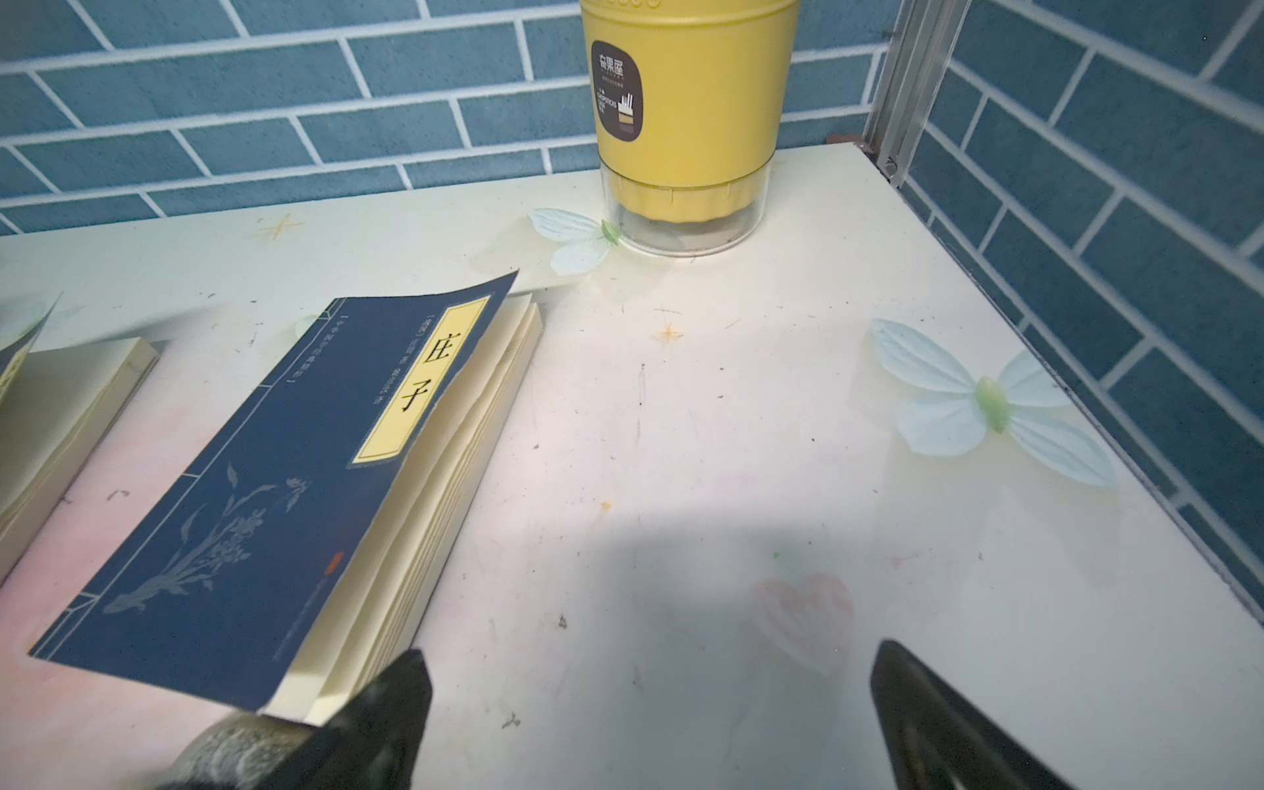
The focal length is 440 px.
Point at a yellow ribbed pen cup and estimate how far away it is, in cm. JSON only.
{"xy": [686, 61], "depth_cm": 20.2}
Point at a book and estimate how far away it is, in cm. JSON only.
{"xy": [261, 596], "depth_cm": 15.6}
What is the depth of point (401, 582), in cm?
14.9
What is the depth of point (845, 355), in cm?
23.4
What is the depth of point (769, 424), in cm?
21.1
